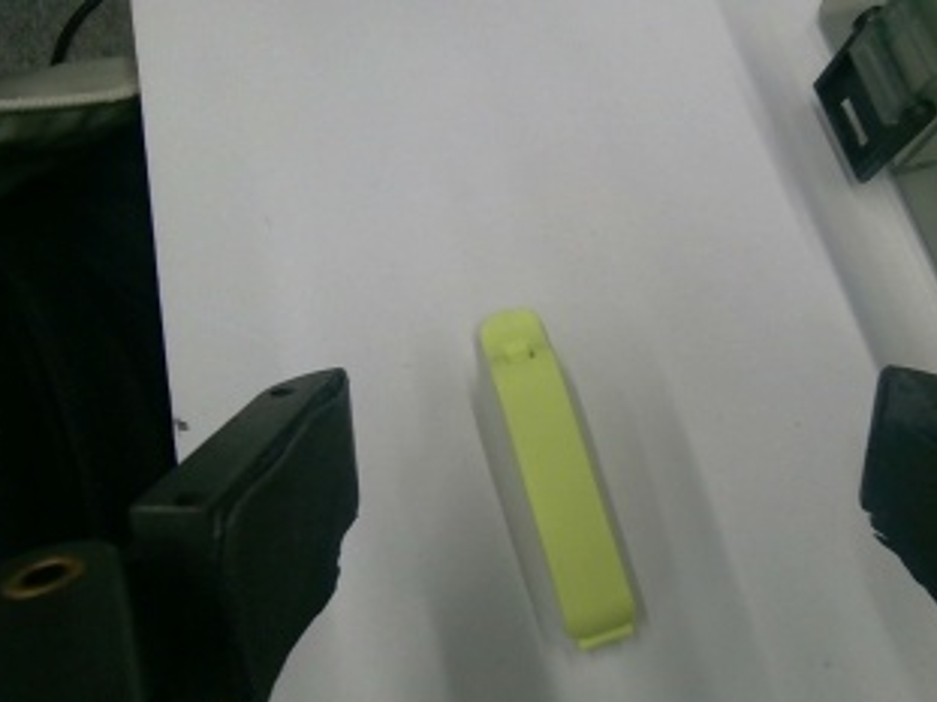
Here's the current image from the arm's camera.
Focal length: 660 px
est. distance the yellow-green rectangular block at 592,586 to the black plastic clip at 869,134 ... 11.2 centimeters
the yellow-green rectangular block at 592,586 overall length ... 6.6 centimeters
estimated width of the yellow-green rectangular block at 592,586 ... 1.3 centimeters
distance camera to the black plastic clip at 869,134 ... 14.3 centimeters
